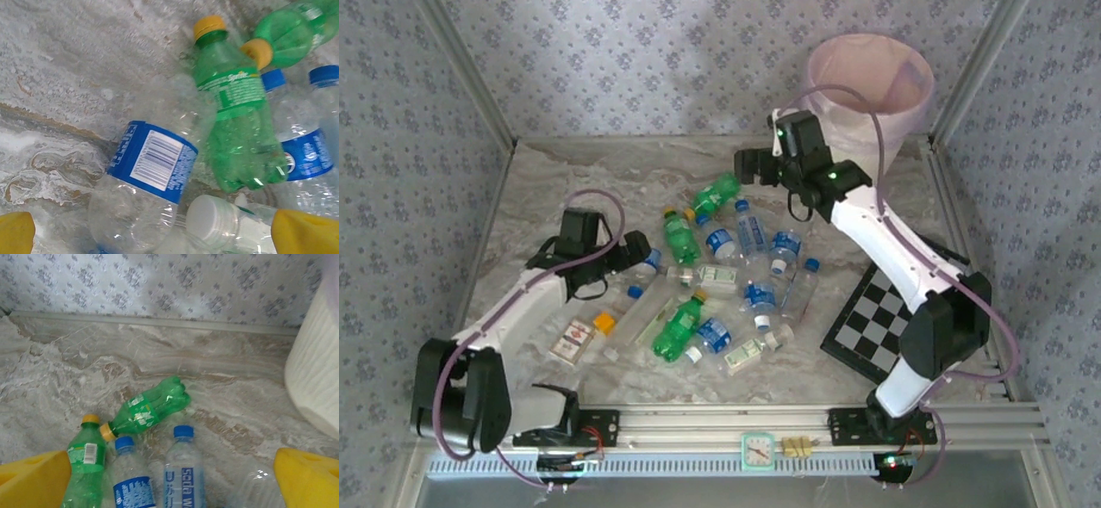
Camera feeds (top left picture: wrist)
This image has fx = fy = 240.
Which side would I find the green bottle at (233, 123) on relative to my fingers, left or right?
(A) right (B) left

(A) right

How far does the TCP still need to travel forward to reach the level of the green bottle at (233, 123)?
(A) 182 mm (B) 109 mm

(B) 109 mm

